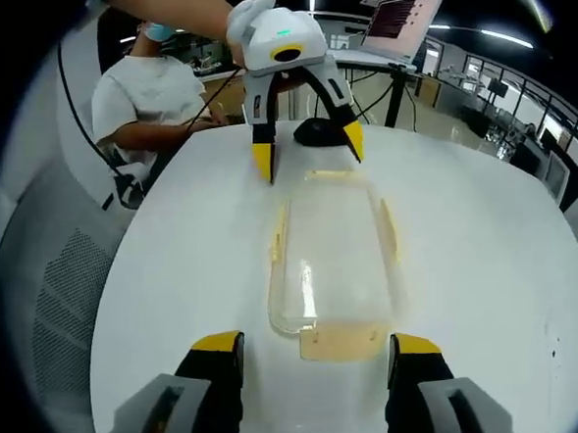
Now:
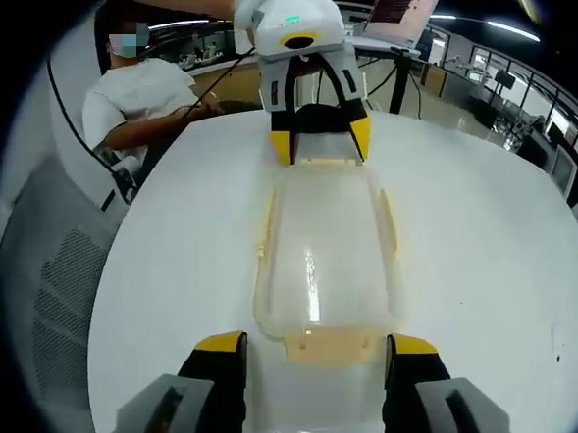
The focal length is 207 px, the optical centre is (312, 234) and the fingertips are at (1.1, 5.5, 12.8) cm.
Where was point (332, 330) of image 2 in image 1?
[341, 326]
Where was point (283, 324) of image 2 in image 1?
[294, 323]
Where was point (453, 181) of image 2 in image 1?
[447, 190]
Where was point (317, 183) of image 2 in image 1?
[321, 193]
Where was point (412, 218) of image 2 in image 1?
[409, 225]
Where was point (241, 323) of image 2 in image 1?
[245, 323]
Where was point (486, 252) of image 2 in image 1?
[479, 255]
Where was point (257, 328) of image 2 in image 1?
[271, 327]
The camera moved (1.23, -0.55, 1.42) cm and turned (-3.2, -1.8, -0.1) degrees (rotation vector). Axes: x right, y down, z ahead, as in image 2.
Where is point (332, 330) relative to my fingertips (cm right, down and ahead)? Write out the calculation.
Same point in image 1: (341, 326)
Lens distortion: small
With the camera's turn undone = (341, 326) rotated by (3.2, 1.8, 0.1) degrees = (347, 313)
Shift in y = 313 − 330 = -17 px
Pixels from centre = 313 − 234 = 79 px
Depth = (focal length × move down − pixels from centre × move ahead) / shift = (207 × (-0.55) − 79 × 1.42) / (-17) = (-113.85 − 112.18) / (-17) = -226.03 / (-17) = 13.3 cm
Right of the camera ≈ 1.4 cm
Down from the camera ≈ 6.7 cm
From the fingertips = (right, down, depth) − fingertips = (1.4, 6.7, 13.3) − (1.1, 5.5, 12.8) = (0.3, 1.2, 0.5) cm
Between the fingers? maybe
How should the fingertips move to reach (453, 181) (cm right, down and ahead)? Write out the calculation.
Same point in image 1: (447, 190)
Lens distortion: too large to triangulate
Depth ≈ 23.3 cm
Right of the camera ≈ 19.7 cm
Down from the camera ≈ -7.4 cm
From the fingertips = (right, down, depth) − fingertips = (19.7, -7.4, 23.3) − (1.1, 5.5, 12.8) = (18.6, -12.9, 10.5) cm
Between the fingers? no
